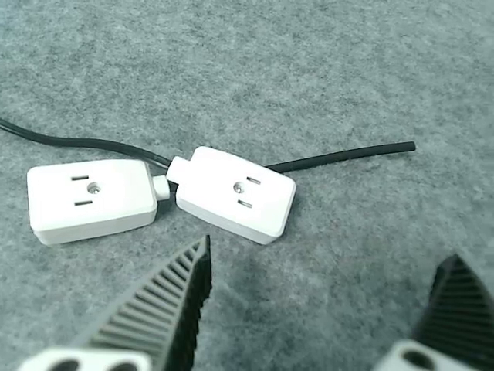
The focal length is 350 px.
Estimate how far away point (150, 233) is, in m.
0.148
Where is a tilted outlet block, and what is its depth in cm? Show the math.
Pixel: (235, 194)
Opposite edges: (170, 167), (288, 216)
Size in the image = √((288 - 170)² + (216 - 167)²) = 128 px
True size ≈ 5.2 cm
Depth = focal length · true size / size in the image = 350 · 5.2 / 128 = 14.2 cm
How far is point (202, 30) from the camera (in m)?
0.192
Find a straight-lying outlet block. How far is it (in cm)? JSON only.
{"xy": [89, 197], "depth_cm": 13.1}
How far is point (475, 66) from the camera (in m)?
0.197
